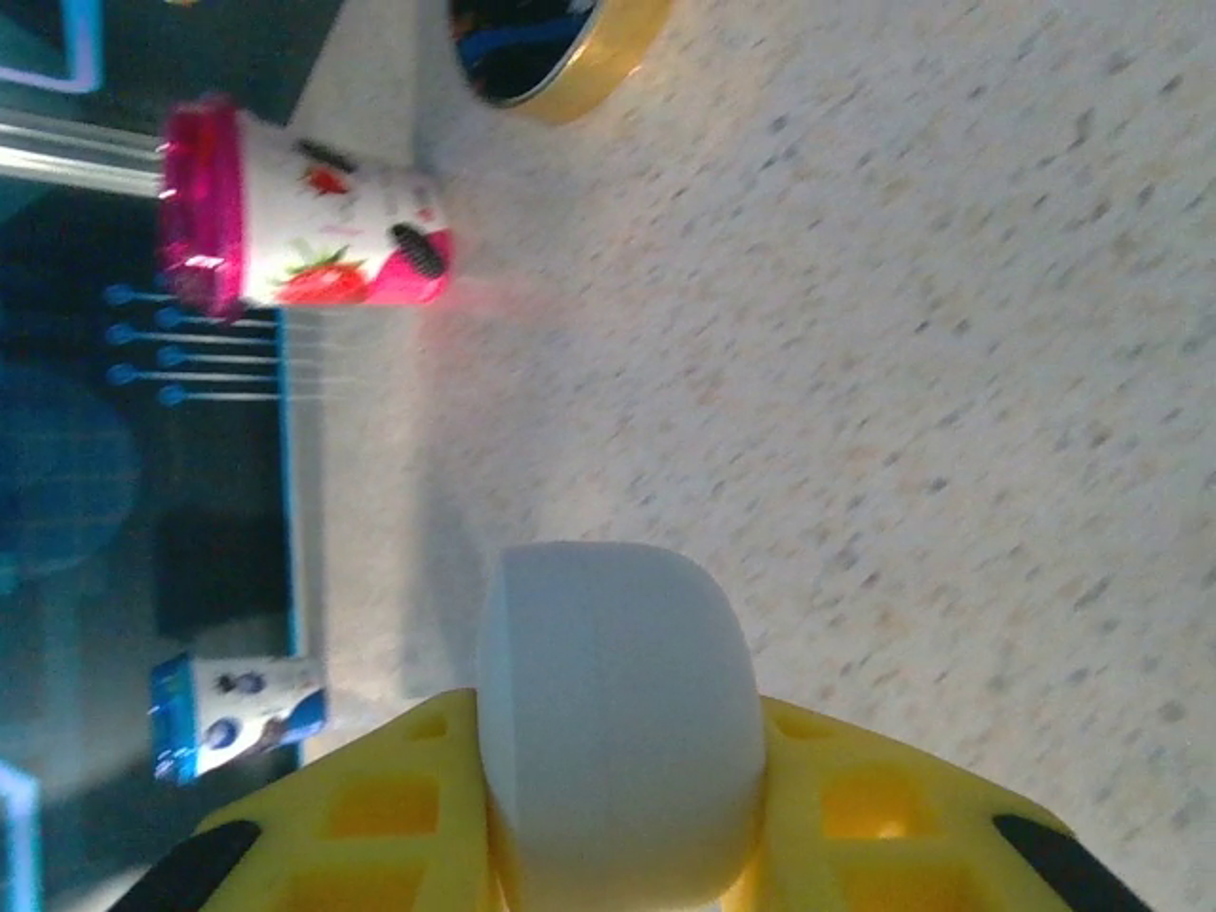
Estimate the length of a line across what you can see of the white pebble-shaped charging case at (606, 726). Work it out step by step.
Real size ~ 2.7 cm
Edges: (479, 726), (762, 726)
Apparent size = 762 - 479 = 283 px
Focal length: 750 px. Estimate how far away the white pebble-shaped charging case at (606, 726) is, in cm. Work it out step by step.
Distance from the camera = focal length * real size / apparent size = 750 * 2.7 / 283 = 7.2 cm
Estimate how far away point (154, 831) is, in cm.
66.3
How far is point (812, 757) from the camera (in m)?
0.07
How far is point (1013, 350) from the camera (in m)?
0.14
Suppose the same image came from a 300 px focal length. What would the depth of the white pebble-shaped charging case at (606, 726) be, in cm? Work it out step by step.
Distance from the camera = focal length * real size / apparent size = 300 * 2.7 / 283 = 2.9 cm
